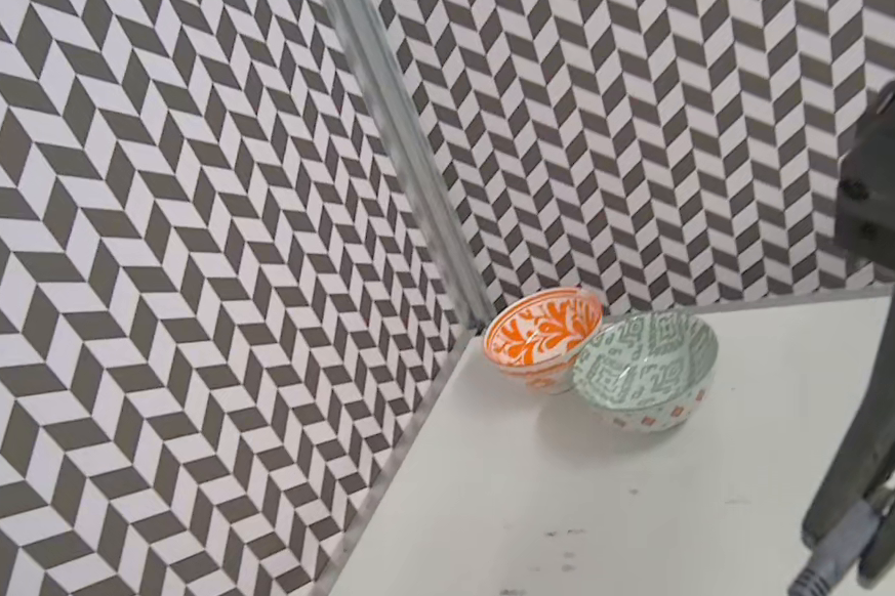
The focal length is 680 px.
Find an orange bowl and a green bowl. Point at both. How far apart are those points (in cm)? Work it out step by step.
Orange bowl: pixel (542, 329), depth ≈ 65.1 cm
Green bowl: pixel (645, 368), depth ≈ 58.0 cm
Difference across the image ≈ 8.8 cm
Depth difference = 65.1 - 58.0 = 7.1 cm
Total distance = √(difference across the image² + depth difference²) = √(8.8² + 7.1²) = 11.3 cm
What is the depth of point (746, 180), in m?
0.647
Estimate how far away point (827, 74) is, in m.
0.577
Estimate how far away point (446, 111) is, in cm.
68.7
